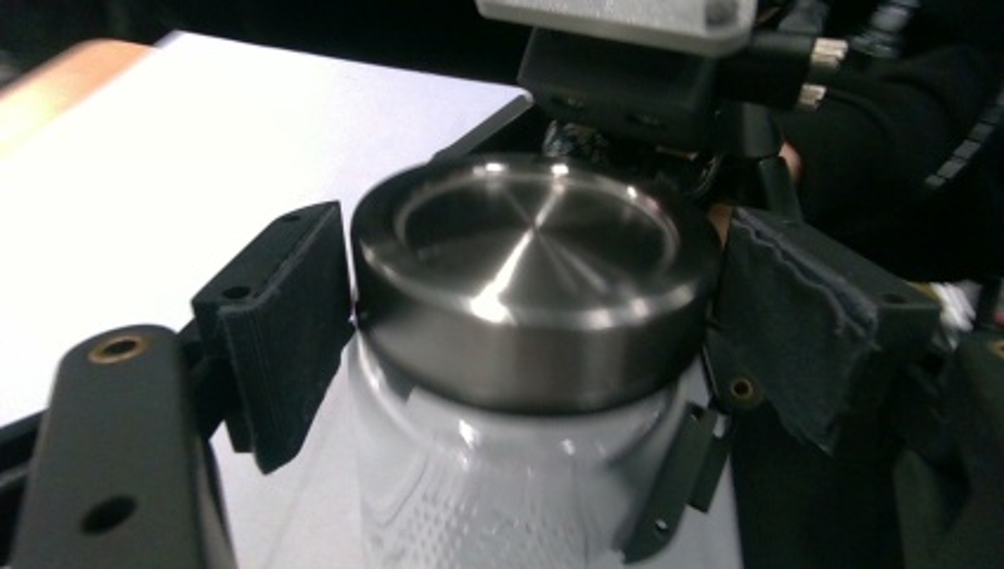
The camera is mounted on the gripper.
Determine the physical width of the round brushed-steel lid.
2.4 inches.
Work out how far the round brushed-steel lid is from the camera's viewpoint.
3.5 inches.
